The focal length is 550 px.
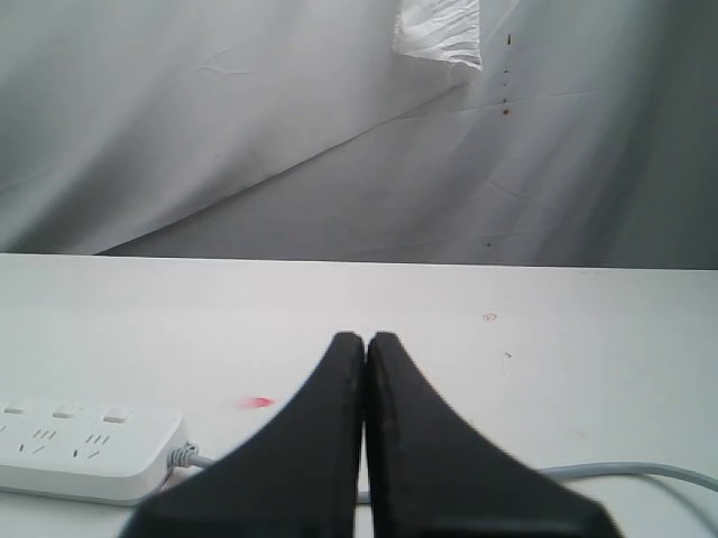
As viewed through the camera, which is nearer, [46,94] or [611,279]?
[611,279]

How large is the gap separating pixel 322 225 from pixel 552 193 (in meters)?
0.441

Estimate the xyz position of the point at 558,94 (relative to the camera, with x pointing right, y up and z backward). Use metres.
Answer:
(0.343, 0.257, -0.954)

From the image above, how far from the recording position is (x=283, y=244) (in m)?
1.135

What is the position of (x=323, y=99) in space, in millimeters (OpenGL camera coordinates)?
(-62, 264, -1006)

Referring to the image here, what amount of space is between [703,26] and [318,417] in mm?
1019

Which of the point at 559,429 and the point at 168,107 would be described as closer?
the point at 559,429

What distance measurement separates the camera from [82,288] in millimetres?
702

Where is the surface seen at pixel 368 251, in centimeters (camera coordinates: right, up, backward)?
(2.2, -1.5, -112.0)

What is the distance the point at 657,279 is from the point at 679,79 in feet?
1.384

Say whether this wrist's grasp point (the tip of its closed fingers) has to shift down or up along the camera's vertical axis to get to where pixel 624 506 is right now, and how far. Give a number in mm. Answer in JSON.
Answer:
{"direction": "down", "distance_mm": 138}

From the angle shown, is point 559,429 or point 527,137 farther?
point 527,137

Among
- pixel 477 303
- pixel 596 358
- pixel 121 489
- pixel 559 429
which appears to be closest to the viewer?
pixel 121 489

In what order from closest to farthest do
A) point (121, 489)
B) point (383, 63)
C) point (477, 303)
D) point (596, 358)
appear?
point (121, 489) → point (596, 358) → point (477, 303) → point (383, 63)

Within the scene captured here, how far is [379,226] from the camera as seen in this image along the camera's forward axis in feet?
3.598

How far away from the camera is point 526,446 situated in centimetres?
41.8

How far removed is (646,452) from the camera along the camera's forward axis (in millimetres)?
409

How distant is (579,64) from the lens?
93.0 cm

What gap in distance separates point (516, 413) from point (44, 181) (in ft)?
3.391

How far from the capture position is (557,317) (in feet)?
1.937

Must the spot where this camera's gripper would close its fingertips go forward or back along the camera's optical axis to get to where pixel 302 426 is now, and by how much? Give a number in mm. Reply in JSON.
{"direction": "back", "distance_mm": 43}

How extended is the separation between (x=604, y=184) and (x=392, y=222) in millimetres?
389

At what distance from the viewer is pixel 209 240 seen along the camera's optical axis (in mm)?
1147

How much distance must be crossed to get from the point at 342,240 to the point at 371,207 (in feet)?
0.304

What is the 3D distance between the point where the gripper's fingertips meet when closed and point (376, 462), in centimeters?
2.9

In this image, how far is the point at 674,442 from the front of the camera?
0.417 m

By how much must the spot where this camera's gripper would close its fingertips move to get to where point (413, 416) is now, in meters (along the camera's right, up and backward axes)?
(0.007, 0.009, 0.039)
